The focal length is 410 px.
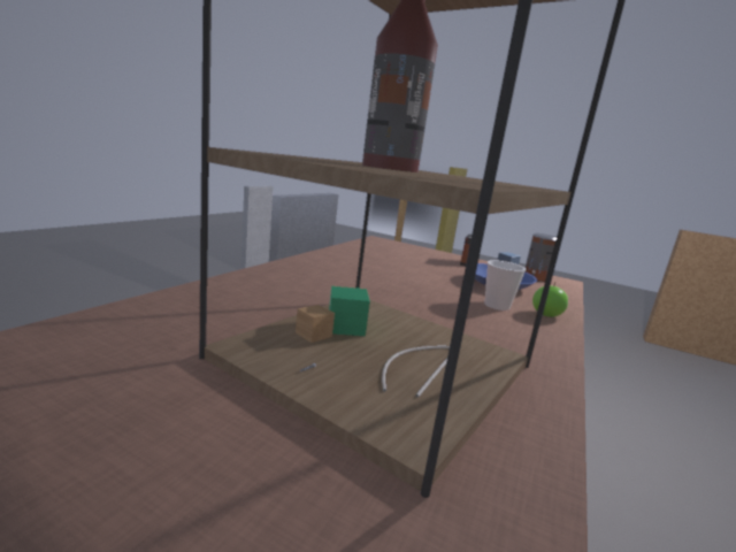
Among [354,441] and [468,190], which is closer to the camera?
[468,190]

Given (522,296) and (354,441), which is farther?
(522,296)

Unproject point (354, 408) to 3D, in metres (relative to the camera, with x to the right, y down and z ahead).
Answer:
(-0.014, 0.138, 0.428)

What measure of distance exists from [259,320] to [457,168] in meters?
2.399

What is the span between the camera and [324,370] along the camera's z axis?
1.619 ft

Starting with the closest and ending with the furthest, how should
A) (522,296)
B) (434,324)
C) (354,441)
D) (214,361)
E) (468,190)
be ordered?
(468,190), (354,441), (214,361), (434,324), (522,296)

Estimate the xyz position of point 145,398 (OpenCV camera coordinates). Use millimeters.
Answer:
(-230, 127, 427)

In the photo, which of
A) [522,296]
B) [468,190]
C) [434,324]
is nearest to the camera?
[468,190]

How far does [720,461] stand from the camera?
1822 millimetres

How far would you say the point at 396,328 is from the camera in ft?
2.112

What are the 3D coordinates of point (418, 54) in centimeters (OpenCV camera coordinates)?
(5.3, -23.5, 43.9)

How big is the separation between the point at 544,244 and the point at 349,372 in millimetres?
779

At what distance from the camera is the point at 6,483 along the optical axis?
0.310 metres

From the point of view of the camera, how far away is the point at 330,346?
1.823 feet

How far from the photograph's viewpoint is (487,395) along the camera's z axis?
0.487 meters

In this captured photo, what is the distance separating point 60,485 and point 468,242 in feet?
3.326

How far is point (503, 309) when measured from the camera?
0.842 m

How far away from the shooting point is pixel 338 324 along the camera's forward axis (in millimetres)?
591

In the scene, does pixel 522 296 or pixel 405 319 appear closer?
pixel 405 319

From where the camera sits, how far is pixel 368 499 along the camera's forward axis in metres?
0.338

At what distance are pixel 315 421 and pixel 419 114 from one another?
1.143 feet

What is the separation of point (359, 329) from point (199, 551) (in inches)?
13.78

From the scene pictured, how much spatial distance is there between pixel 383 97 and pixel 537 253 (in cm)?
77.9
